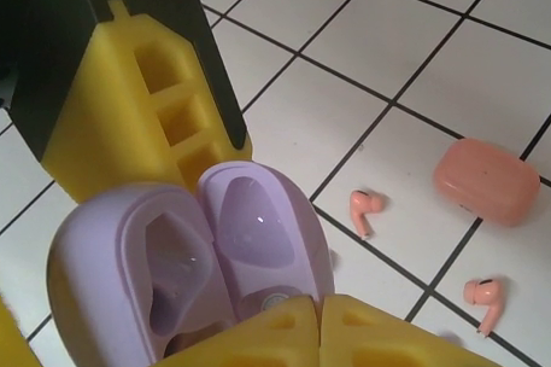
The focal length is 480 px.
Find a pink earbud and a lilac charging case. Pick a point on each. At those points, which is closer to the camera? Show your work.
Pink earbud: at (487, 293), depth: about 26.5 cm
Lilac charging case: at (158, 267), depth: about 8.4 cm
Depths: 8.4 < 26.5
Answer: lilac charging case
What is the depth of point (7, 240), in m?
0.384
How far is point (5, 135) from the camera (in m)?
0.450
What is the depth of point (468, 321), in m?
0.271
